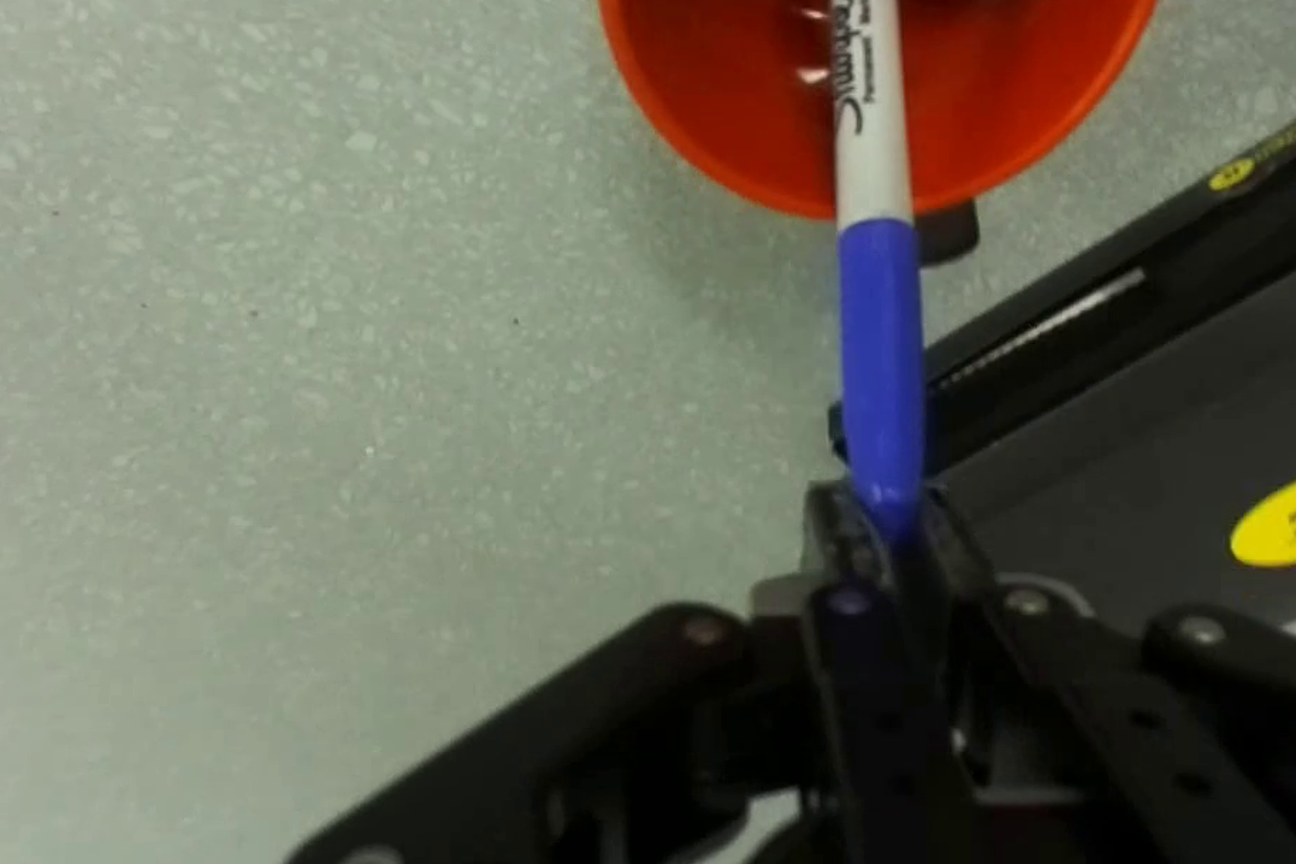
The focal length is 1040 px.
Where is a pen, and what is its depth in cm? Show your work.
Location: (876, 234)
Endpoints: (837, 230), (912, 227)
Size in the image = sqrt((912 - 837)**2 + (230 - 227)**2) = 75 px
True size ~ 1.2 cm
Distance = focal length * true size / size in the image = 1040 * 1.2 / 75 = 16.6 cm
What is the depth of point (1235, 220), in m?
0.253
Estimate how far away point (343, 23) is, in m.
0.260
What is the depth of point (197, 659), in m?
0.434
